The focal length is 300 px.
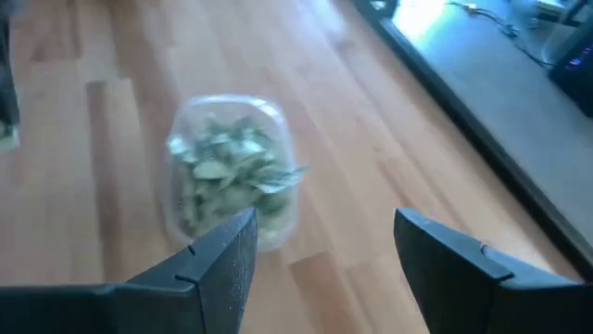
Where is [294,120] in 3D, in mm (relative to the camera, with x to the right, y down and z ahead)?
(-7, -54, 342)

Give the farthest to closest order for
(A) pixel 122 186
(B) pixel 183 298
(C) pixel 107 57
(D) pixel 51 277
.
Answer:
(C) pixel 107 57 > (A) pixel 122 186 > (D) pixel 51 277 > (B) pixel 183 298

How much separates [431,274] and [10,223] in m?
0.291

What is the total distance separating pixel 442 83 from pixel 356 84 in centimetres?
12.4

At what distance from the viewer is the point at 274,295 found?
23.4 centimetres

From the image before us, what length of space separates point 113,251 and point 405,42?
18.18 inches

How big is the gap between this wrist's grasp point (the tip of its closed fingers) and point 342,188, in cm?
19.6

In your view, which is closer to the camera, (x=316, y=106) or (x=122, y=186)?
(x=122, y=186)

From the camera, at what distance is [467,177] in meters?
0.346

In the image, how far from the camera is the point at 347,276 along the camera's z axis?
0.254m

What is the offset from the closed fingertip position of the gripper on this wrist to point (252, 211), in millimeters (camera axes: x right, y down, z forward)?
(-27, -3, -4)

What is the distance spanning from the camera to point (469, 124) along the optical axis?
1.242 ft

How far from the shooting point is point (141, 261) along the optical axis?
228 mm

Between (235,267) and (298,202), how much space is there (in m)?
0.204

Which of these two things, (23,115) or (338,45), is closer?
(23,115)

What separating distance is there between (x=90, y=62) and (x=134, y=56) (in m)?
0.046

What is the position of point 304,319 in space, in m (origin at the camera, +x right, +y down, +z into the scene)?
(0.003, 0.116, 0.229)

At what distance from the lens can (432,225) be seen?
89 mm

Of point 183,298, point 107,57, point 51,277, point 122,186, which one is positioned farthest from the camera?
point 107,57

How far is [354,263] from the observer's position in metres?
0.262

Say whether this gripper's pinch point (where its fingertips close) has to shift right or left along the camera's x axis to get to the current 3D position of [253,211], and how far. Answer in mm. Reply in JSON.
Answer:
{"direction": "left", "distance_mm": 27}

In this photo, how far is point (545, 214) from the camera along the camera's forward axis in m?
0.322

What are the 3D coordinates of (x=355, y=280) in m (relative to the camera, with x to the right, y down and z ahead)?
(0.046, 0.095, 0.254)

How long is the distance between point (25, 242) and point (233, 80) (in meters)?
0.243

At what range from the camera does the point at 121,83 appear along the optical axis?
0.320 metres

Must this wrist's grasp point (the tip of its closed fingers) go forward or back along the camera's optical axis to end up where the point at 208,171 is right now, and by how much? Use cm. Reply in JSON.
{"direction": "forward", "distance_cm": 11.6}

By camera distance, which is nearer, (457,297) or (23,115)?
(457,297)
